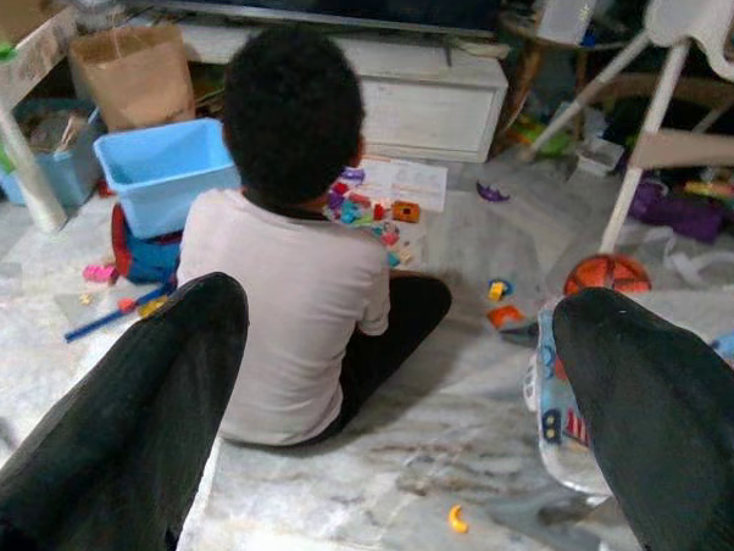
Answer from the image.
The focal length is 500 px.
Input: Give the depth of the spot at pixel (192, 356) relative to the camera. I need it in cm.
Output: 7.5 cm
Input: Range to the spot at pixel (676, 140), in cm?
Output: 108.6 cm
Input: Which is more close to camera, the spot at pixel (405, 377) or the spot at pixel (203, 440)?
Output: the spot at pixel (203, 440)
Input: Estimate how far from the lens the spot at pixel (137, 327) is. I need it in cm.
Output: 7.7 cm
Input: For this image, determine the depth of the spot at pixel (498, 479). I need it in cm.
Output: 86.9 cm
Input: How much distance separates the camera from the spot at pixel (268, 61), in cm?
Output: 51.0 cm
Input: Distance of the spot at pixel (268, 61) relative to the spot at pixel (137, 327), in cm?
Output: 49.5 cm
